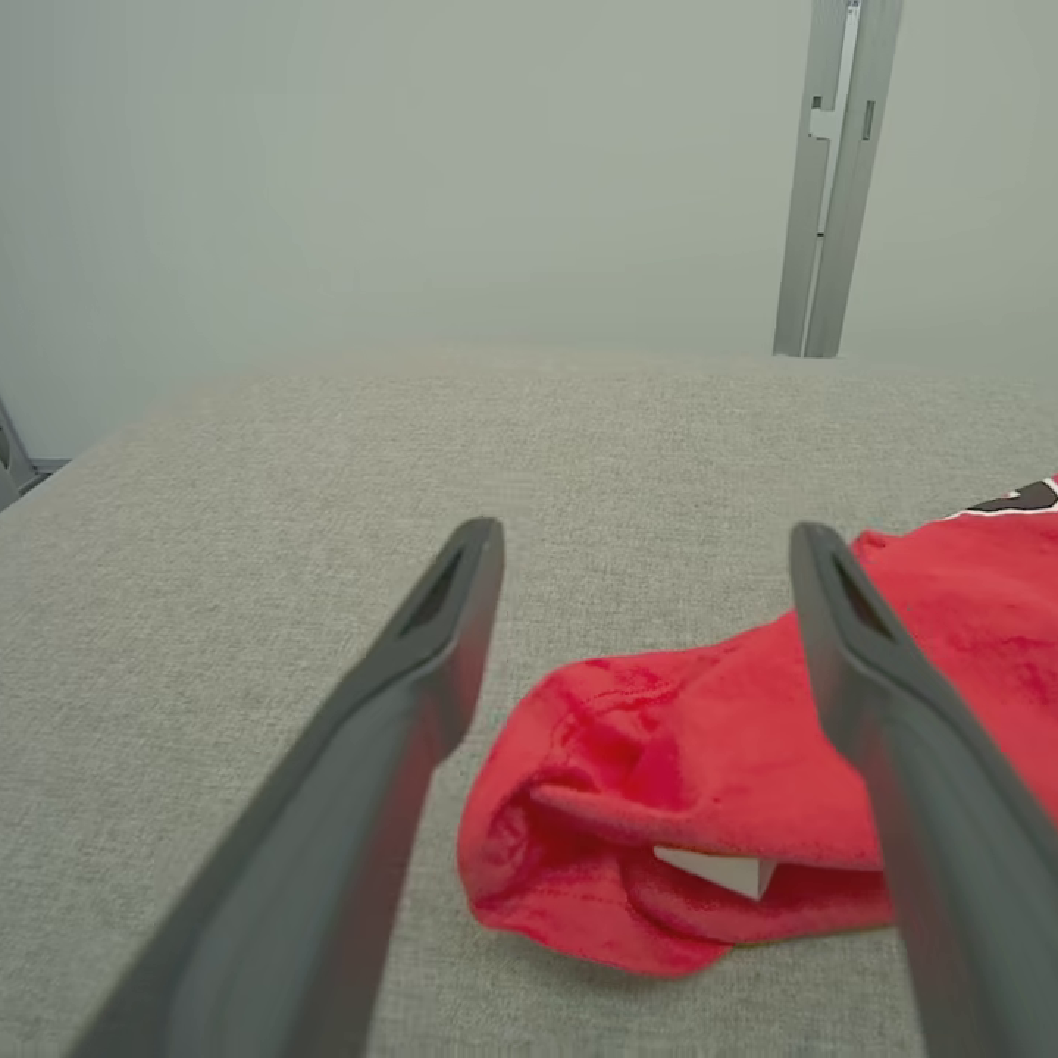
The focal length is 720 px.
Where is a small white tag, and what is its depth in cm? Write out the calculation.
Pixel: (717, 870)
Endpoints: (656, 849), (767, 883)
Apparent size = √((767 − 656)² + (883 − 849)²) = 116 px
Real size ≈ 2.8 cm
Depth = focal length × real size ÷ apparent size = 720 × 2.8 ÷ 116 = 17.4 cm
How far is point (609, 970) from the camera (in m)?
0.175
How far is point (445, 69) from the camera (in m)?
0.688
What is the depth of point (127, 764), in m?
0.217
